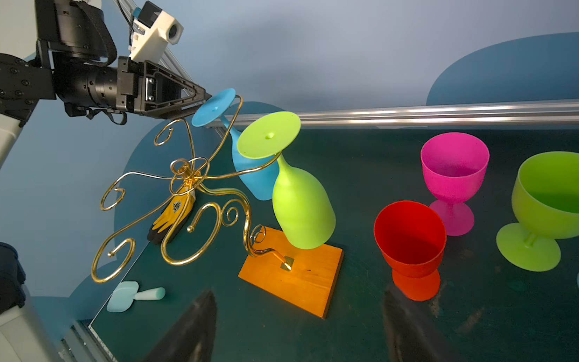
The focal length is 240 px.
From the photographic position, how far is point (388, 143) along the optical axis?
0.611 metres

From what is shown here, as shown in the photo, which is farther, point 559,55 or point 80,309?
point 80,309

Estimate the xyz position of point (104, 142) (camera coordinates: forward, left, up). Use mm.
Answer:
(714, 554, 111)

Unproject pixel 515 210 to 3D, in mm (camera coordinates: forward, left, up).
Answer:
(314, -306, -36)

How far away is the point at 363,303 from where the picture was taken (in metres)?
0.430

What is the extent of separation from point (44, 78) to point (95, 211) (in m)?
0.556

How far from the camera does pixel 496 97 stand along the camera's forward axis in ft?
1.545

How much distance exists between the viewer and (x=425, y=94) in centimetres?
53.0

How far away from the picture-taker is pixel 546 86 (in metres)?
0.420

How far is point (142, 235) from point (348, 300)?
717mm

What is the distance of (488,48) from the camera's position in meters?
0.413

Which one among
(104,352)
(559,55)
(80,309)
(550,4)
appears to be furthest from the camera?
(80,309)

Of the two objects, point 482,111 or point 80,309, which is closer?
point 482,111

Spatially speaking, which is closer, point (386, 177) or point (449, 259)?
point (449, 259)

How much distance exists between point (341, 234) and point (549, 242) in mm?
330

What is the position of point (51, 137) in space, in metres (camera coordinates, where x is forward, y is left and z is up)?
(0.622, 0.619, 0.107)

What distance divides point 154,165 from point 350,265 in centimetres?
72.9

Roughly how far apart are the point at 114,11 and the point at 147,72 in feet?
1.971

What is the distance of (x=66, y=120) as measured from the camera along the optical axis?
2.098 ft

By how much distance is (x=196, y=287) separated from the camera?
60.6 centimetres

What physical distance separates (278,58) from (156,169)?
0.564 meters

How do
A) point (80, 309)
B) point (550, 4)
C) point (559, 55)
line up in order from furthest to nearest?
1. point (80, 309)
2. point (559, 55)
3. point (550, 4)

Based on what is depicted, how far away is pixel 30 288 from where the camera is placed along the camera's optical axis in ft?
2.111
